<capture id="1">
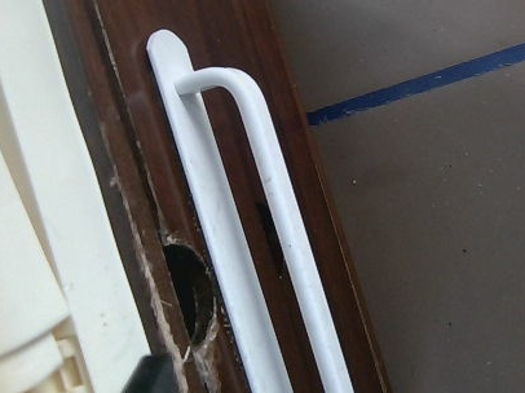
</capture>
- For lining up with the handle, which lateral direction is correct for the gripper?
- Left
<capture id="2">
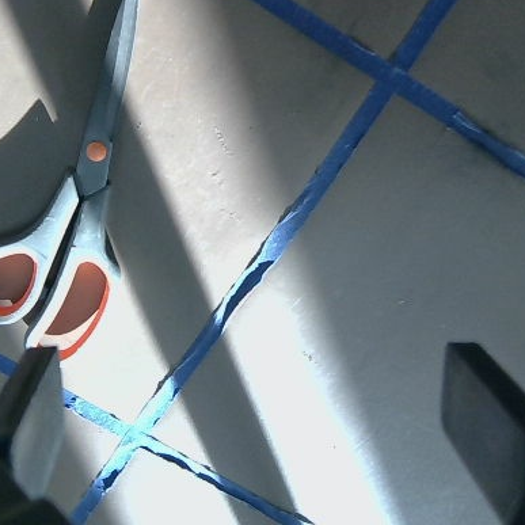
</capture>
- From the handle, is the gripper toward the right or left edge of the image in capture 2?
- Right
